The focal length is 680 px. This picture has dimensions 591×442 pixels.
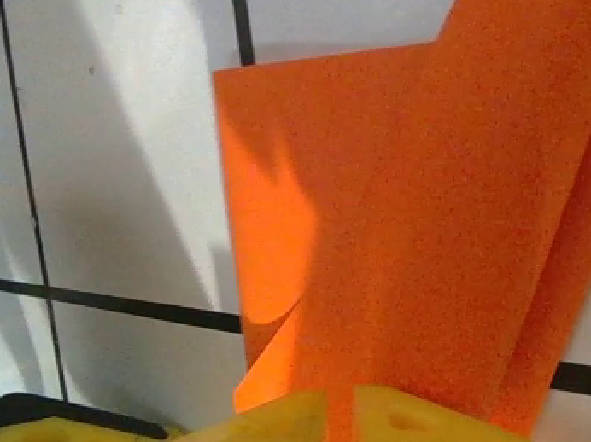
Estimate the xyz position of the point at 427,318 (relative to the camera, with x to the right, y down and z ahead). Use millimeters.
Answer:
(18, 13, 93)

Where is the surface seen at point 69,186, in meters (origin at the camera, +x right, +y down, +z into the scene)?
(-0.058, -0.009, 0.177)

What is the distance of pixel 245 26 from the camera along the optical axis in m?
0.118

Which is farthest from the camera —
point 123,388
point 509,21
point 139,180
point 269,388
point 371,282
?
point 123,388

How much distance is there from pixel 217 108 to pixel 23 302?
12.0 centimetres

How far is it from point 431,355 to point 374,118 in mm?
35

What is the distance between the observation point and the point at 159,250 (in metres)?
0.151

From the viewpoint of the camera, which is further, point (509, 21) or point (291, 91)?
point (291, 91)

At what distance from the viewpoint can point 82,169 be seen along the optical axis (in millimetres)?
170

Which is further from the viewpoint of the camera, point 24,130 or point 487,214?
point 24,130

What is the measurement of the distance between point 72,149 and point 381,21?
0.102 meters

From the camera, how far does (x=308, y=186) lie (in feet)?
0.366

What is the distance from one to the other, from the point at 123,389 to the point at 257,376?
0.201ft

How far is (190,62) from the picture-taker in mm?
131

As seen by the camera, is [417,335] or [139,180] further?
[139,180]

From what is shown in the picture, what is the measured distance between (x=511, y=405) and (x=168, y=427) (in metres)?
0.094

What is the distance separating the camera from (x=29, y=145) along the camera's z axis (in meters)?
0.189

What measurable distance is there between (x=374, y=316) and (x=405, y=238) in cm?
1.4

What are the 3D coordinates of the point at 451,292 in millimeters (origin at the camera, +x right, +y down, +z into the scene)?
(21, 9, 90)

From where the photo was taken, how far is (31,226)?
197 millimetres

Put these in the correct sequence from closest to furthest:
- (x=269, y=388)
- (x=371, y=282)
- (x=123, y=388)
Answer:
1. (x=371, y=282)
2. (x=269, y=388)
3. (x=123, y=388)

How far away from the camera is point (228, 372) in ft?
0.463

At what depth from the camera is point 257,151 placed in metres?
0.119
